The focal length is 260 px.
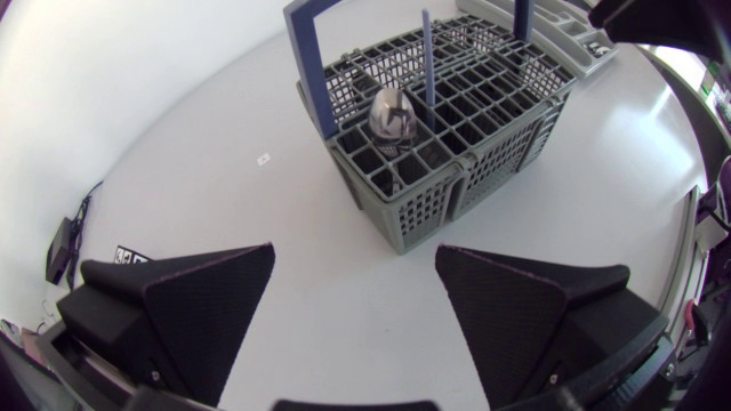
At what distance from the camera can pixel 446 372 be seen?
0.17 m

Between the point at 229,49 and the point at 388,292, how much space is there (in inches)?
24.52

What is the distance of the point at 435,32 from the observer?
0.22 meters

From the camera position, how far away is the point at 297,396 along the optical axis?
0.18 meters

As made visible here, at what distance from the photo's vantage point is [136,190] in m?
0.39

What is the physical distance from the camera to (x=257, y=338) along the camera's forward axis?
0.22 meters

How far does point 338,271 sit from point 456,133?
0.545ft

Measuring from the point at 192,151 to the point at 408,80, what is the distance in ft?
1.28

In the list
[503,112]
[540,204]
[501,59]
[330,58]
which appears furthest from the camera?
[330,58]

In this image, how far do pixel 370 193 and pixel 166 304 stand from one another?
0.12 m

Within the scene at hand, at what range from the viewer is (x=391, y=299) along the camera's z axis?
0.712 feet

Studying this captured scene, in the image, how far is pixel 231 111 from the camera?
0.42 meters

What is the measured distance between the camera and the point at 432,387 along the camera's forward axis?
16.7 cm

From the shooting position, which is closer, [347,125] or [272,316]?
[347,125]

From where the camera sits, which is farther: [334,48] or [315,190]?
[334,48]

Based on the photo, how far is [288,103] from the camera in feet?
1.27

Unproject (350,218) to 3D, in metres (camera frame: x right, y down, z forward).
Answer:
(-0.005, 0.033, 0.266)

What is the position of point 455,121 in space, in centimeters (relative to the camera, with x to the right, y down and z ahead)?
(6.9, -4.5, 16.5)

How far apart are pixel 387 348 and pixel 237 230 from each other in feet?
0.71

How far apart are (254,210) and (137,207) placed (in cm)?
30.0

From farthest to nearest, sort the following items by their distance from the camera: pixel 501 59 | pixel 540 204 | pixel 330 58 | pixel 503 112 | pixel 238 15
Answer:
pixel 238 15 > pixel 330 58 > pixel 540 204 > pixel 501 59 > pixel 503 112

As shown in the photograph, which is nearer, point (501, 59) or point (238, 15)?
point (501, 59)

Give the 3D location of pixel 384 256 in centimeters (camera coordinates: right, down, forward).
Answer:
(2.8, 6.6, 23.9)
